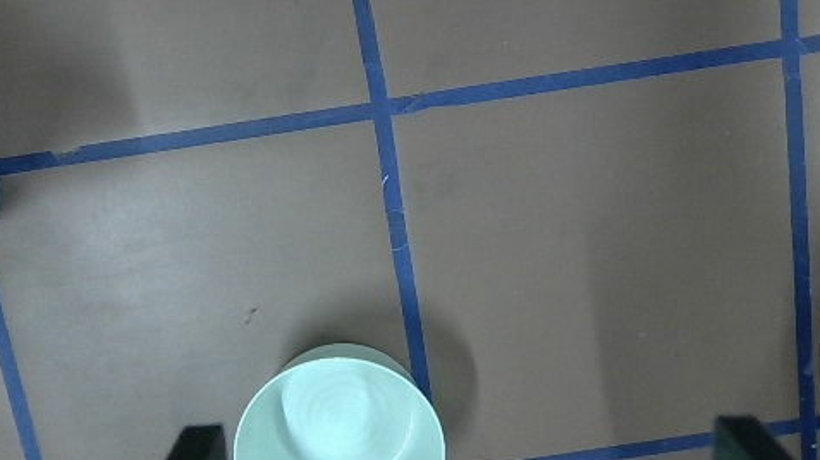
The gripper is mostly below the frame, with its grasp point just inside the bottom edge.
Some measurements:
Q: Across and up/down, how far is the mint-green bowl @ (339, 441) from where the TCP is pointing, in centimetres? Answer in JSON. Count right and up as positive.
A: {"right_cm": -5.6, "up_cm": -15.5}
